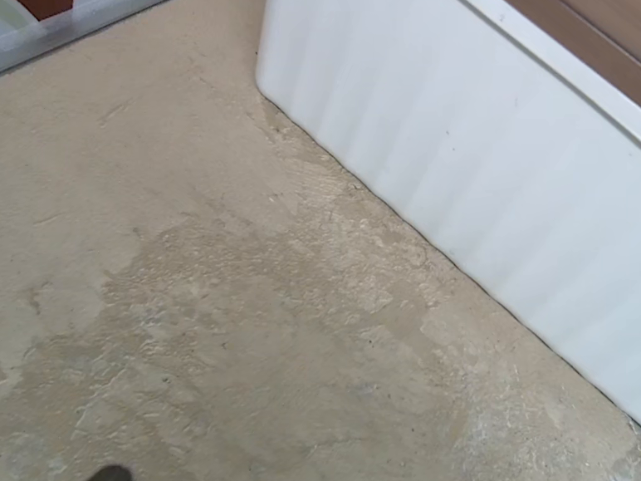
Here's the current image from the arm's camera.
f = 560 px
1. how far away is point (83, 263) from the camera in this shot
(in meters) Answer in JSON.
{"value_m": 0.247}
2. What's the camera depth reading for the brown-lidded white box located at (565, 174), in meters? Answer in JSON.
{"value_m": 0.209}
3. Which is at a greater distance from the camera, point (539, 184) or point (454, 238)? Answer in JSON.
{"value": "point (454, 238)"}
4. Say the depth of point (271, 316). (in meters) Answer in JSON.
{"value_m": 0.255}
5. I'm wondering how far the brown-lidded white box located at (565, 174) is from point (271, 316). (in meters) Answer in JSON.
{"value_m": 0.137}
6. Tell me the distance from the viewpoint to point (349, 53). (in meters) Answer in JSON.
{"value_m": 0.252}
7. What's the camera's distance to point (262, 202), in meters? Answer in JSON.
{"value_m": 0.284}
